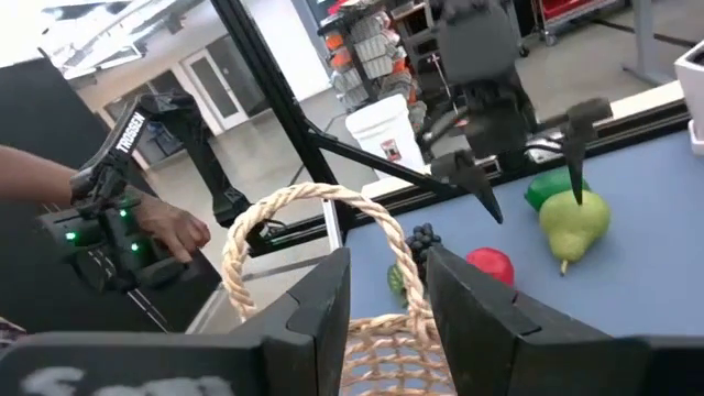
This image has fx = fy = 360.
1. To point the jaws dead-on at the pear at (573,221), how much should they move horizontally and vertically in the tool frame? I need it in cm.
26.8 right, then 12.7 down
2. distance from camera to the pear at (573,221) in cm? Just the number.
44.7
